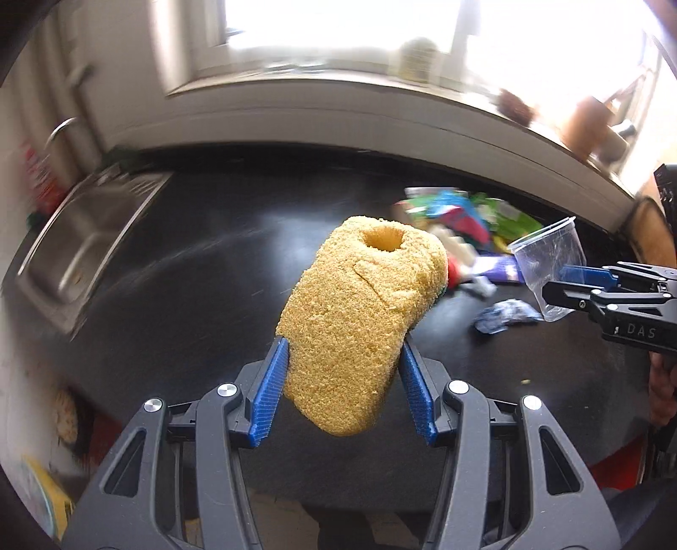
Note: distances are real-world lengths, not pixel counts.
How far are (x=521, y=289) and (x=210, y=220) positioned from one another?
0.498 metres

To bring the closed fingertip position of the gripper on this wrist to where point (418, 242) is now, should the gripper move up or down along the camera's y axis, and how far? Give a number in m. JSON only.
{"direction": "up", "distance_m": 0.051}

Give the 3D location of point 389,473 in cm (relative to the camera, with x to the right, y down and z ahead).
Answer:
(5.0, 19.6, 19.9)

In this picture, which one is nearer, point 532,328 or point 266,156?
point 532,328

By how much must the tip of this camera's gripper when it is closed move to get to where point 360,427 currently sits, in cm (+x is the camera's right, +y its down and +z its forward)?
(1.0, 3.3, -2.8)

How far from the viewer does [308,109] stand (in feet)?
1.220

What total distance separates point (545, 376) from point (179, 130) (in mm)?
793

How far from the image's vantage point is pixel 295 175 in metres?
0.439

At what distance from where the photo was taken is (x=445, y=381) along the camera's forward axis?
7.9 cm

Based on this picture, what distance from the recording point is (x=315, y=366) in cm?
10.6

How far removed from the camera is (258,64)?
0.335m

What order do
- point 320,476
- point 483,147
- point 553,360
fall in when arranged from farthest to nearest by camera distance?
1. point 483,147
2. point 553,360
3. point 320,476

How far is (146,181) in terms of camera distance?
43.2 centimetres

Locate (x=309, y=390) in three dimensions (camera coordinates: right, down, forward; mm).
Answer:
(-13, 51, 107)

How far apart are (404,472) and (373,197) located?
39.0 centimetres

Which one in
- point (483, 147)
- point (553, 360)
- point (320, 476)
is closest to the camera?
point (320, 476)

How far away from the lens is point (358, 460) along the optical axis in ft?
0.682

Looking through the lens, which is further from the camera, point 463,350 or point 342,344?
point 463,350

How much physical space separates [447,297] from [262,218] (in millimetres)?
287

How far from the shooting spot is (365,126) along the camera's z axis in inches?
15.13

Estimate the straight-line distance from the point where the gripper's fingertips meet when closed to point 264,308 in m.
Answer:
0.186

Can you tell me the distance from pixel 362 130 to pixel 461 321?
1.113 feet

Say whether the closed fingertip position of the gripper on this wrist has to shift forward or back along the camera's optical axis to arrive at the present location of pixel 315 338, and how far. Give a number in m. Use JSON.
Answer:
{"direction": "back", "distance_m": 0.023}

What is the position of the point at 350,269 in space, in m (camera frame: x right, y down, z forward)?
(0.005, -0.003, 0.113)

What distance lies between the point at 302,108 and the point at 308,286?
0.385 m

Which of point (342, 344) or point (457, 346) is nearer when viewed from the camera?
point (342, 344)

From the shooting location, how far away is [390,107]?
347mm
